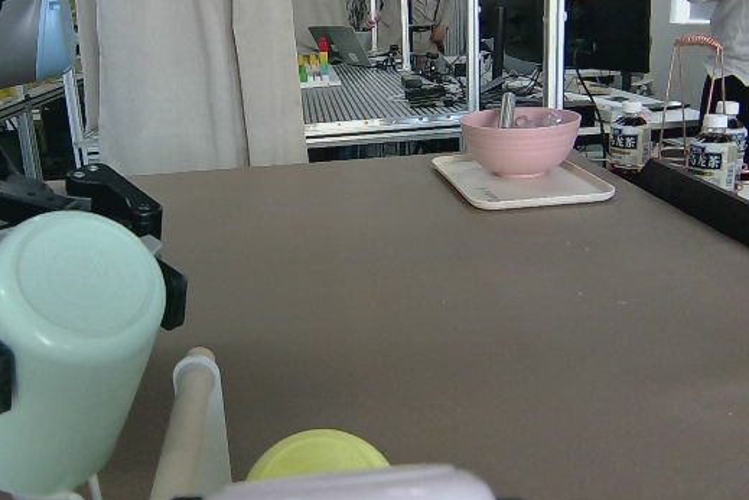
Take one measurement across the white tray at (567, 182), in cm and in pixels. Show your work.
Physical size ≈ 24.8 cm
Edges: (448, 179), (613, 191)
Size in the image = √((613 - 448)² + (191 - 179)²) = 165 px
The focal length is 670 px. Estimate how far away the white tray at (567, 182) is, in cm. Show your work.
Depth = focal length · physical size / size in the image = 670 · 24.8 / 165 = 100.7 cm
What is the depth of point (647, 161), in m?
1.039
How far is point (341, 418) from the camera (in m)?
0.528
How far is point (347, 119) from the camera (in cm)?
207.4
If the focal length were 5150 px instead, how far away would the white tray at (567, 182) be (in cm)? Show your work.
Depth = focal length · physical size / size in the image = 5150 · 24.8 / 165 = 774.1 cm
